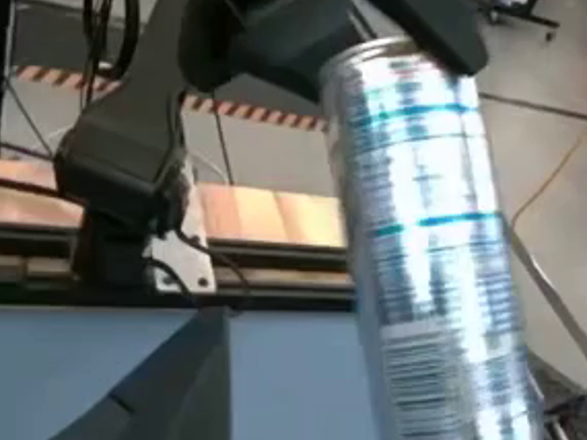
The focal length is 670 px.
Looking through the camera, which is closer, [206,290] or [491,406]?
[491,406]

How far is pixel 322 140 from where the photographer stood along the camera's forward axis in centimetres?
241.3

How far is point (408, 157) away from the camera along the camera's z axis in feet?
0.668

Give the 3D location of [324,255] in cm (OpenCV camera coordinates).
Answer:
(3.3, 3.6, 66.8)

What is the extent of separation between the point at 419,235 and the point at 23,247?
17.52 inches

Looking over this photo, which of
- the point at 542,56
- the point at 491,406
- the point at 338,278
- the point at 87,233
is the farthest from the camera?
the point at 542,56

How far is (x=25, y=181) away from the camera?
626mm

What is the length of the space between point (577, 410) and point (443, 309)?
20.06 inches

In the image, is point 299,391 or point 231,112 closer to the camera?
point 299,391

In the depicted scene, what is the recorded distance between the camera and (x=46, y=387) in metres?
0.487

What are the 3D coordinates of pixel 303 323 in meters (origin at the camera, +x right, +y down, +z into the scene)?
(0.011, 0.095, 0.610)

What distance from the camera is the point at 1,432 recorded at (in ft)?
1.484

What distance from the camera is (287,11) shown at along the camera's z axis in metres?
0.285

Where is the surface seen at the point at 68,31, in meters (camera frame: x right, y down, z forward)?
(-0.769, -0.653, 2.486)

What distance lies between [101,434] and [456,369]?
0.459 feet

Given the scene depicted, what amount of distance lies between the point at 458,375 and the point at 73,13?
2.674m

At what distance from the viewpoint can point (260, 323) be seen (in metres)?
0.595

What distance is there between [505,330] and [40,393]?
382 mm

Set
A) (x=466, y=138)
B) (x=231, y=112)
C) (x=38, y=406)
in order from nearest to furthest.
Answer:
1. (x=466, y=138)
2. (x=38, y=406)
3. (x=231, y=112)

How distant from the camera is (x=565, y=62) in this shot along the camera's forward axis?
4.474 meters

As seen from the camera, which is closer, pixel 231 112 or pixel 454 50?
pixel 454 50

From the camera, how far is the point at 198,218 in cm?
65.5

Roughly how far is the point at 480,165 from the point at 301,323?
1.361 feet
